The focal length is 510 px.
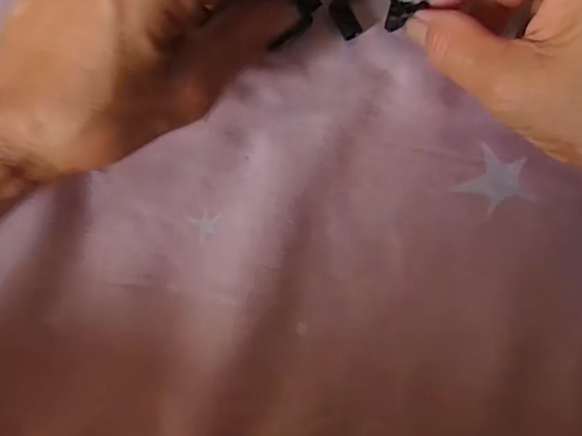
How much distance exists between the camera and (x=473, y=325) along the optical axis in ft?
0.778

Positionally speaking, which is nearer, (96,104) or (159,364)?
(96,104)

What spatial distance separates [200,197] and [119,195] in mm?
36

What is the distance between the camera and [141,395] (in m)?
0.212

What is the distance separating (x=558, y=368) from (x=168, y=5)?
8.67 inches

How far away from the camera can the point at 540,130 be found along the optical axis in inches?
7.49

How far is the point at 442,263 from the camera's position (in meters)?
0.239

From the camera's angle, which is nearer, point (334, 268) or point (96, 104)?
point (96, 104)

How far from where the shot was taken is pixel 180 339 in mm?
216

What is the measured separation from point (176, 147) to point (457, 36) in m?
0.125

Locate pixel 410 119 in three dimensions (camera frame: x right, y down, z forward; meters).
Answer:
(0.055, -0.046, 0.240)

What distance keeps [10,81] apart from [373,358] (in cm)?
17.9

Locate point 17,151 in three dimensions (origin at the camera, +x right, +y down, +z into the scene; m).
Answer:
(-0.086, -0.021, 0.154)

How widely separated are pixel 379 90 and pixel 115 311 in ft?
0.508

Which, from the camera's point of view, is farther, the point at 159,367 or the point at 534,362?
the point at 534,362

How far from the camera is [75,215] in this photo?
21.4 cm

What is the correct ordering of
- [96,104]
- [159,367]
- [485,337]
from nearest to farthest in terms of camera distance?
[96,104] < [159,367] < [485,337]

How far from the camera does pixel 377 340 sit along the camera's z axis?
0.231 m

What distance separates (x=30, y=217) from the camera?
209 millimetres

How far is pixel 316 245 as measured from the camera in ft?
0.747

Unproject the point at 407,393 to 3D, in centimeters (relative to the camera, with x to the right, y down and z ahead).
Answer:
(5.0, 7.6, 23.0)

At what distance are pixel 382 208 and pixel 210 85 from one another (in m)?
0.101

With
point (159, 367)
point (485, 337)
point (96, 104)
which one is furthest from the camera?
point (485, 337)
